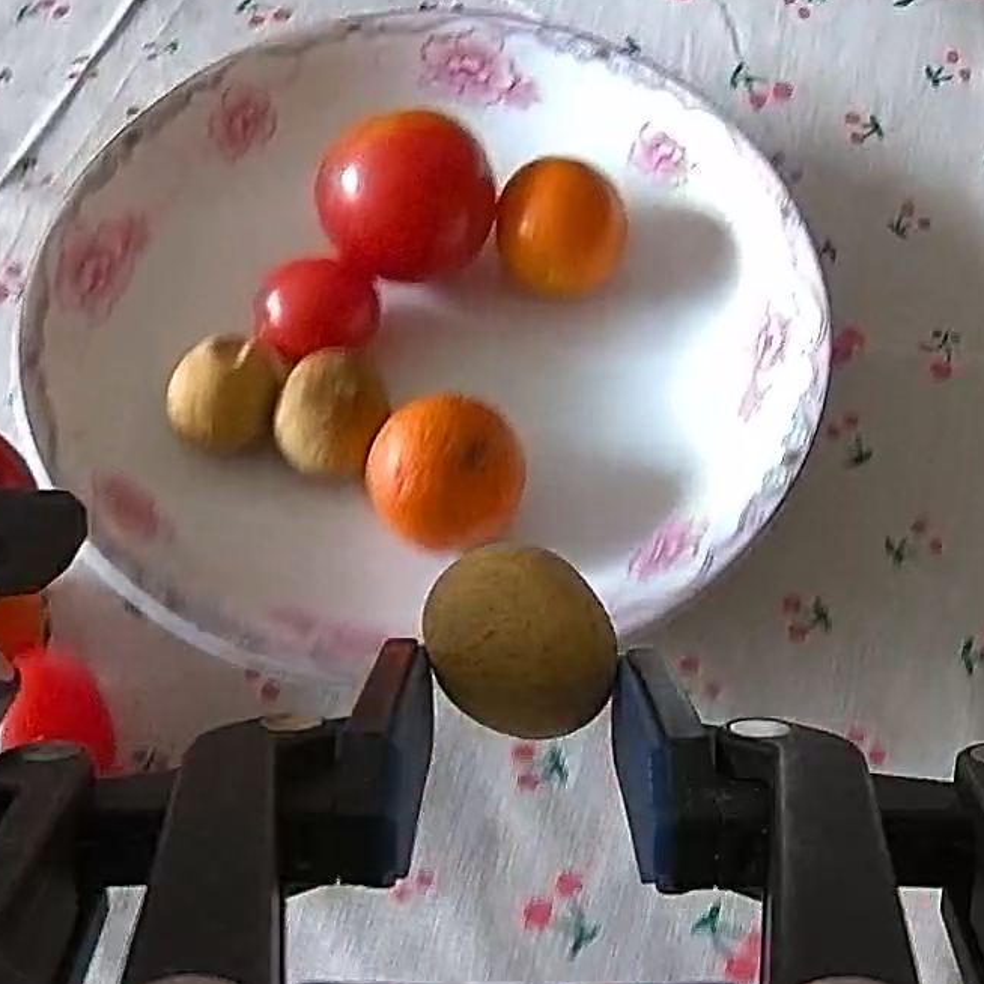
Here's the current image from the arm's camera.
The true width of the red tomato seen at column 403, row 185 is 4.2 centimeters.
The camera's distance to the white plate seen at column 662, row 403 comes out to 26.2 centimeters.
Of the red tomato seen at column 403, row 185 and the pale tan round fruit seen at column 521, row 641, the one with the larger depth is the red tomato.
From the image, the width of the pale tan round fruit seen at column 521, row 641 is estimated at 2.3 centimeters.
